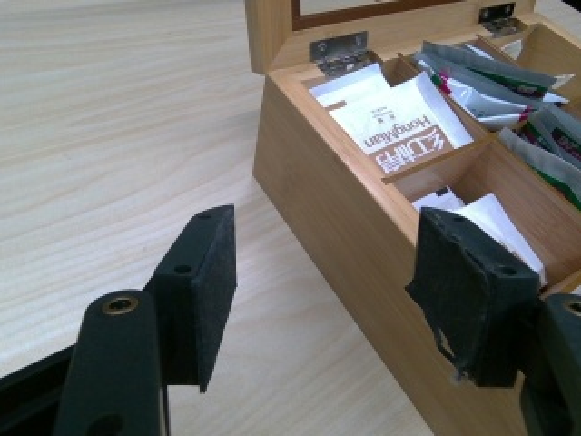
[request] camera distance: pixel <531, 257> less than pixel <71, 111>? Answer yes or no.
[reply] yes
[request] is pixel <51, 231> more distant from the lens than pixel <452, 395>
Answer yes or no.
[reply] yes
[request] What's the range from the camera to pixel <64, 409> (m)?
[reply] 0.049
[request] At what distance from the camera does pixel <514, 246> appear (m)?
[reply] 0.185
